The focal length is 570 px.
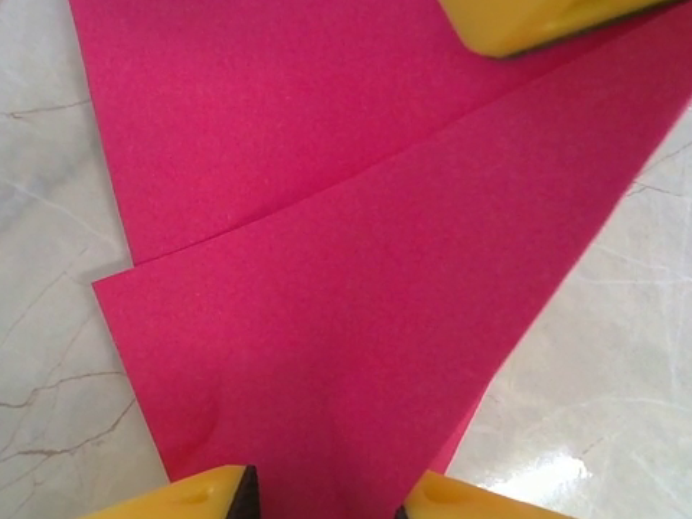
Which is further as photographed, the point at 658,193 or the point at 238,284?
the point at 658,193

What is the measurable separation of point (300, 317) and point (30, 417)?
47 millimetres

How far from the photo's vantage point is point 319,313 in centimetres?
9.3

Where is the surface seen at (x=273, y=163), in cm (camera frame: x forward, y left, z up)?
(9.8, 1.3, 1.7)

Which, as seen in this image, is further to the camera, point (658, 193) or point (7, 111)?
point (658, 193)

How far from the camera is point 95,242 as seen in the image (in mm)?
94

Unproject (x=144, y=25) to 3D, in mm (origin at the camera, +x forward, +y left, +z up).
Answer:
(98, 35, 41)

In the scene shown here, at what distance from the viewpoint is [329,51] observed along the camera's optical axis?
0.337ft

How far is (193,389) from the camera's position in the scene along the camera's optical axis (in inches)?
3.58

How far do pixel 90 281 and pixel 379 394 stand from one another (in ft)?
0.169

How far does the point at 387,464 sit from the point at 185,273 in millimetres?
44

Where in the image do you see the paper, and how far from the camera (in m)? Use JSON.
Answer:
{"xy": [349, 265], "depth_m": 0.093}

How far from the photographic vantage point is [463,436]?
10.5 cm

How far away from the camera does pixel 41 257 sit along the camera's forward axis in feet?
0.299

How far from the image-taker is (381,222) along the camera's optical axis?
9.2 cm

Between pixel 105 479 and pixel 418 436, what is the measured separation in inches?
2.02

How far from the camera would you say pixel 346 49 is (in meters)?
0.103
